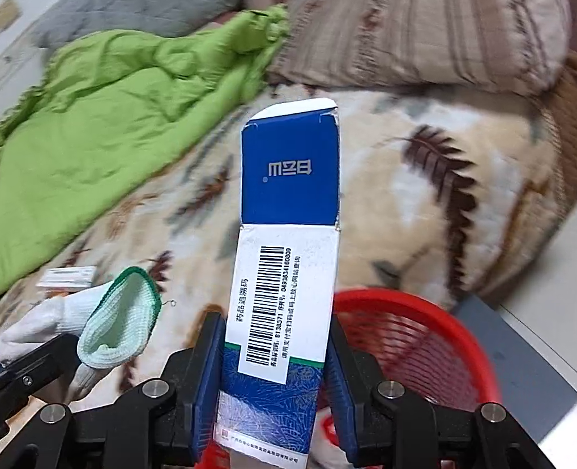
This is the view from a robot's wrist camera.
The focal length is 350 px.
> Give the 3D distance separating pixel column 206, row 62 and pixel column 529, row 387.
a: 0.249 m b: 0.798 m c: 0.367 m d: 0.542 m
b
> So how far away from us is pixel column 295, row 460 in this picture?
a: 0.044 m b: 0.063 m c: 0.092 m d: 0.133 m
c
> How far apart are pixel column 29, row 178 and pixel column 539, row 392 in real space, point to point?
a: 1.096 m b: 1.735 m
a
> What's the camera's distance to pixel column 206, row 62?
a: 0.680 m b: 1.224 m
a
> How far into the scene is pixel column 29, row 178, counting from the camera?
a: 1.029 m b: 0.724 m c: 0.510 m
b
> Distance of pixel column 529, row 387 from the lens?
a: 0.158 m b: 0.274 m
b
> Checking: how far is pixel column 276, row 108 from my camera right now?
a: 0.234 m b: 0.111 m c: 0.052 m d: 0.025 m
b
